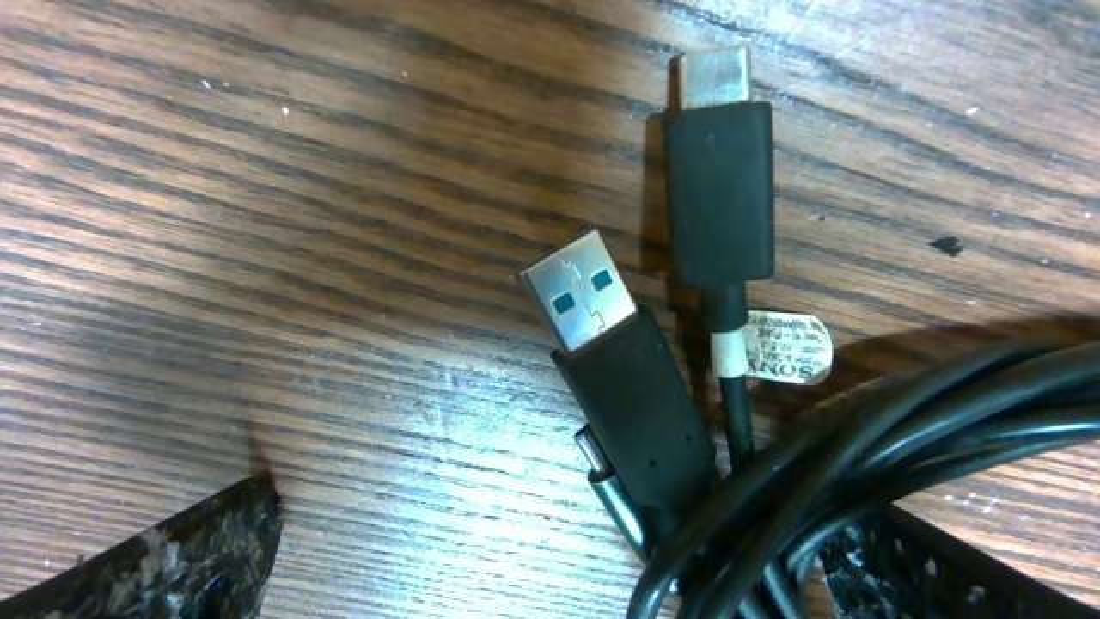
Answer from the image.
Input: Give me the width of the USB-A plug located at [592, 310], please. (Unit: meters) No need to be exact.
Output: Roughly 0.01 m
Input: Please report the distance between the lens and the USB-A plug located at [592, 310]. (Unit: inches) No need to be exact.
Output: Roughly 3 in
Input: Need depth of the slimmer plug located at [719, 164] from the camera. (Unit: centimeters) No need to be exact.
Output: Roughly 7 cm
